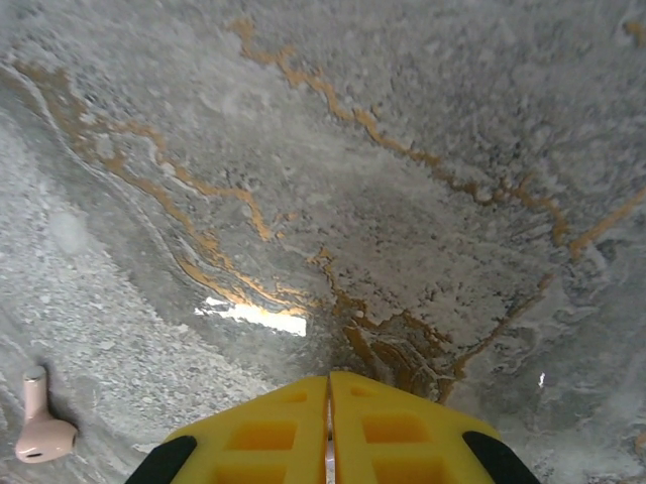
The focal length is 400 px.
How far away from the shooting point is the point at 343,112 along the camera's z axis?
0.071 meters

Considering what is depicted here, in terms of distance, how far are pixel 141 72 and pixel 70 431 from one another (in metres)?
0.120

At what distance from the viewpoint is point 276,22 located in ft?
0.228

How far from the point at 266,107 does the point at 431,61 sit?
0.031 meters

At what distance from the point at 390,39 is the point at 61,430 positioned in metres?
0.150

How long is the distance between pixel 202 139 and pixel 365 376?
0.064 m

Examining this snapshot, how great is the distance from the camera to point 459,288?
2.99 inches

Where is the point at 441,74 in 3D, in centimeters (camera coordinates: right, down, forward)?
(1.9, -2.8, 6.4)

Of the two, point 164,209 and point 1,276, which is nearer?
point 164,209

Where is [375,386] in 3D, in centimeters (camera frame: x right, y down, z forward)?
(1.1, 3.0, 8.1)

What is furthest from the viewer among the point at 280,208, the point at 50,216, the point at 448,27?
the point at 50,216

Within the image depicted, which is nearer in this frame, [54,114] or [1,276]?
[54,114]

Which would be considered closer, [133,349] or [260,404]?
[260,404]

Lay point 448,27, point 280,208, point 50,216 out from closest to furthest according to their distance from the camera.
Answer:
point 448,27 < point 280,208 < point 50,216

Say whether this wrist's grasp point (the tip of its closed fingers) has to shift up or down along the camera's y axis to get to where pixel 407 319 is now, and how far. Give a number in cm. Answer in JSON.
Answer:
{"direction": "up", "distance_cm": 1.9}

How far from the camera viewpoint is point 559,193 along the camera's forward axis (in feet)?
0.214

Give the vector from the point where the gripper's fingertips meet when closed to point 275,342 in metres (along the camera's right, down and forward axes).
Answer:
(-0.013, -0.011, 0.001)

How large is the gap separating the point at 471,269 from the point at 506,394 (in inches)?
1.15

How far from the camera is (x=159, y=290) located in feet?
0.329

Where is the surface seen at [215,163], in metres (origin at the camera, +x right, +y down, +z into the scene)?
(-0.023, -0.016, 0.083)

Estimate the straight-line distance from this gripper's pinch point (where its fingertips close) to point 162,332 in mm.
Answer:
47

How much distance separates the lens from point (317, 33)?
6.8cm

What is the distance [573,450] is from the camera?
8.1cm

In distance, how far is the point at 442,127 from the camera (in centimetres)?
6.7

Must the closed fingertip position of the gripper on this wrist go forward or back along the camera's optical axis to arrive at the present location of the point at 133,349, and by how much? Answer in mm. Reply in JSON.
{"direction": "forward", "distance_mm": 17}

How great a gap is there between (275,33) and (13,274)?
0.347 ft

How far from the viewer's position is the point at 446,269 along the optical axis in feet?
0.248
